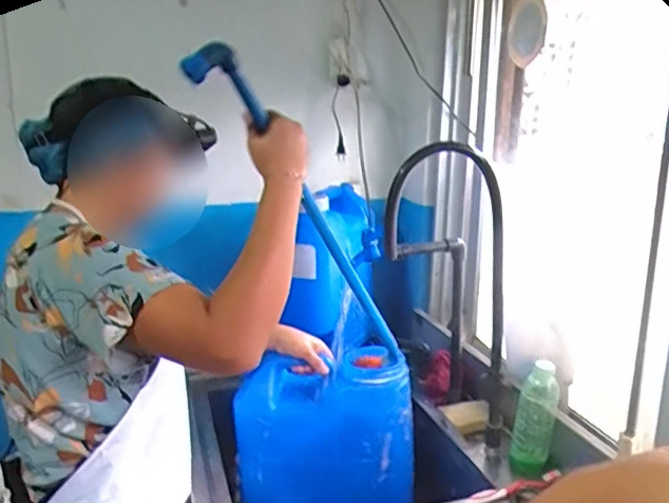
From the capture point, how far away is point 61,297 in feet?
2.442

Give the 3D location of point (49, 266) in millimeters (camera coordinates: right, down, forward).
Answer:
(-353, 19, 763)

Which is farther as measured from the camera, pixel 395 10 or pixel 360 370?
pixel 395 10

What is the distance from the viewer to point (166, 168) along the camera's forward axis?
1068mm

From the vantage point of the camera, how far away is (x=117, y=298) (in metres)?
0.747

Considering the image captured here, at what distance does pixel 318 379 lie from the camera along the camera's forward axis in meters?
1.096

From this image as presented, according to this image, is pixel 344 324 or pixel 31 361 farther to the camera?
pixel 344 324

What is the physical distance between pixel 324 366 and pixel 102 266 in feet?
1.562

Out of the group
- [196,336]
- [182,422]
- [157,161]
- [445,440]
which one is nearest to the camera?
[196,336]

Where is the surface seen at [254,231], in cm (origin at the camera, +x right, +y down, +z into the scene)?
(-9.8, -2.4, 76.0)

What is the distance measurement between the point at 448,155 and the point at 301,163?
687 millimetres

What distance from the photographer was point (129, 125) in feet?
2.958

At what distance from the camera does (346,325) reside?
1087 millimetres

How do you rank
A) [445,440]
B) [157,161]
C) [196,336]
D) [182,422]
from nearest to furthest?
[196,336], [182,422], [157,161], [445,440]

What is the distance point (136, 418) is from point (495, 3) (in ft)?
3.756

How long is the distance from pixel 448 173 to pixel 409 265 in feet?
0.783

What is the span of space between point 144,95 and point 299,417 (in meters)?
0.580

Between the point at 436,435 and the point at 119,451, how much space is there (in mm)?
620

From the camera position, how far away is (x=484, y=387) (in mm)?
1074

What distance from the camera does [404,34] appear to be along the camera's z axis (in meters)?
1.498

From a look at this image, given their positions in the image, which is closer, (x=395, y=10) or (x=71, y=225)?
(x=71, y=225)

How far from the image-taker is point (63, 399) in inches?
31.61

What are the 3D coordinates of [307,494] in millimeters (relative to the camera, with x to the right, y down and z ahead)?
(-47, 421, 1074)
